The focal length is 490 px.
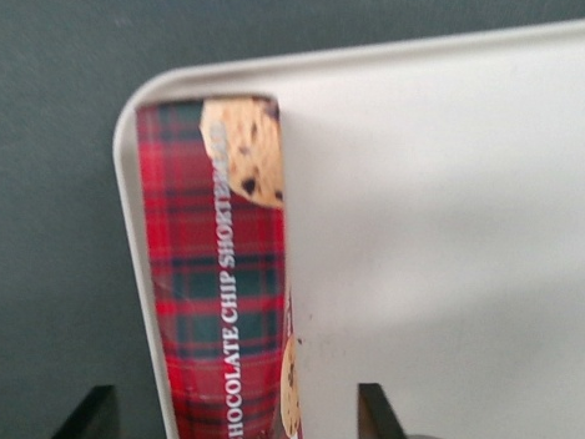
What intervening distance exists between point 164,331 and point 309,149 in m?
0.103

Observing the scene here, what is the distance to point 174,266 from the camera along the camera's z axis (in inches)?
5.38

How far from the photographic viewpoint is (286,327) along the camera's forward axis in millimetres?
152

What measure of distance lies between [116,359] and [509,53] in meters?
0.219

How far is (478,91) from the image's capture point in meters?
0.215

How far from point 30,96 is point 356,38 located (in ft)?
0.442

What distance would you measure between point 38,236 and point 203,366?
10.7 cm

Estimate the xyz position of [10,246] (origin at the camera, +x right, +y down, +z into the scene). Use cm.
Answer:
(-12.0, 1.1, 19.9)

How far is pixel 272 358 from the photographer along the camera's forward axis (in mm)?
146

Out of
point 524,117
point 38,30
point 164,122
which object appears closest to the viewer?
point 164,122

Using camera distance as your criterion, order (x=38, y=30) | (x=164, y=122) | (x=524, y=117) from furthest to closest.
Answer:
(x=524, y=117) > (x=38, y=30) > (x=164, y=122)

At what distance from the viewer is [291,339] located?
0.172 metres

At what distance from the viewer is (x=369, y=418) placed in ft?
0.420

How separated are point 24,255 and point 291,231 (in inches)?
4.53

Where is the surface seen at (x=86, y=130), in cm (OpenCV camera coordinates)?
(-8.4, -3.7, 19.5)

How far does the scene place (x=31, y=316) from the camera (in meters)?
0.204

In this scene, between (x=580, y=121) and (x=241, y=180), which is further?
(x=580, y=121)

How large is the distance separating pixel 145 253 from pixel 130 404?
0.238 feet

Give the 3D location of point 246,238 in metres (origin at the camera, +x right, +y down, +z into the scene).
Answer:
(-0.013, 0.006, 0.138)

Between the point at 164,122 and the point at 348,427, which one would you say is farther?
the point at 348,427

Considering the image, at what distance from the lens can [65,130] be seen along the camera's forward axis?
0.194m

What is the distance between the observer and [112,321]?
8.22 inches

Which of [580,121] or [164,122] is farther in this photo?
[580,121]
